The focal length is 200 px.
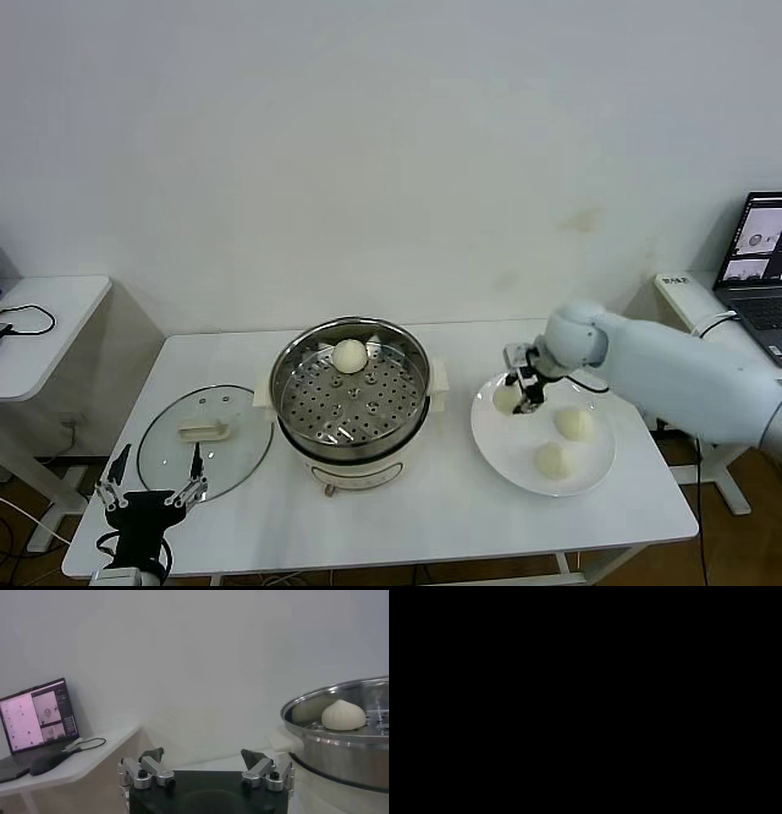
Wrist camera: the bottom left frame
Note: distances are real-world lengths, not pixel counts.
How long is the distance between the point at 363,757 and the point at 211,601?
592 millimetres

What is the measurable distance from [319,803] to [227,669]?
46.6 centimetres

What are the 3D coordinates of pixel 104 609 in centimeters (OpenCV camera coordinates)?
(-32.8, -33.4, 71.4)

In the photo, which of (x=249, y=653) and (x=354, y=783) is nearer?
(x=354, y=783)

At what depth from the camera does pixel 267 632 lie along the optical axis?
25.18 inches

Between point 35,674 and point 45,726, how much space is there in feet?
0.712

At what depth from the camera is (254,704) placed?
69.9cm

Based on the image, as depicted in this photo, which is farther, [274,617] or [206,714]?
[206,714]

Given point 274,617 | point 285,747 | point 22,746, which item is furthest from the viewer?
point 22,746

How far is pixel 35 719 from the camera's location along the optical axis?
0.798 meters

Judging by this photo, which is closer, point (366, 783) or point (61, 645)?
point (366, 783)

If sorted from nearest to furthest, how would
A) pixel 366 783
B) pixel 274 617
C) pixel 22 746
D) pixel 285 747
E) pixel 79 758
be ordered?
1. pixel 366 783
2. pixel 285 747
3. pixel 79 758
4. pixel 274 617
5. pixel 22 746

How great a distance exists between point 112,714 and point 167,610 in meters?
0.446

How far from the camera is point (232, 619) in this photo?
65.1cm

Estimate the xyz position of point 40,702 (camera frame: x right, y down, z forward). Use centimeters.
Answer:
(-61.4, 0.0, 78.6)

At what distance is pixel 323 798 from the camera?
1.025 ft

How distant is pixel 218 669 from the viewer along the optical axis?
0.694 meters

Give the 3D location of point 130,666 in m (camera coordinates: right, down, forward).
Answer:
(-0.242, -0.137, 0.741)

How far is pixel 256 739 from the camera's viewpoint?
2.374ft

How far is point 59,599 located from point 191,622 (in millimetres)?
502

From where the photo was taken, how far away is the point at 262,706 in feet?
2.278

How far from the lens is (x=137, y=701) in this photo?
0.765 metres

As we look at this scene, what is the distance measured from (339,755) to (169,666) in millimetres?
577
